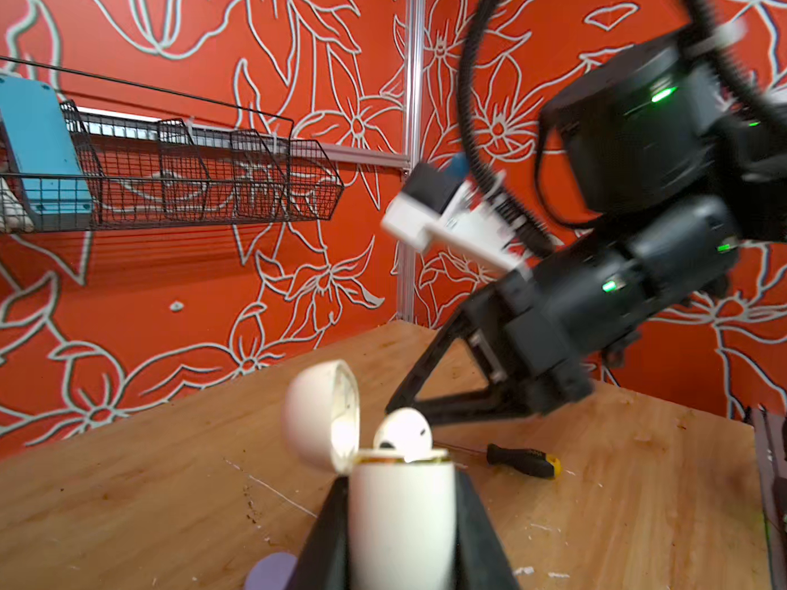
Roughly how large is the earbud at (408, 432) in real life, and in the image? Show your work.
Actual size ≈ 1.1 cm
Opposite edges: (380, 424), (432, 439)
Size in pixels = √((432 − 380)² + (439 − 424)²) = 54 px
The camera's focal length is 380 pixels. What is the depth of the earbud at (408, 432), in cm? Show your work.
Distance from the camera = focal length × actual size / size in pixels = 380 × 1.1 / 54 = 7.7 cm
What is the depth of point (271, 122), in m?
0.697
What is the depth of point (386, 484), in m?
0.070
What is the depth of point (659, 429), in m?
0.564
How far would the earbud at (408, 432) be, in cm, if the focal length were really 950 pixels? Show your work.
Distance from the camera = focal length × actual size / size in pixels = 950 × 1.1 / 54 = 19.4 cm
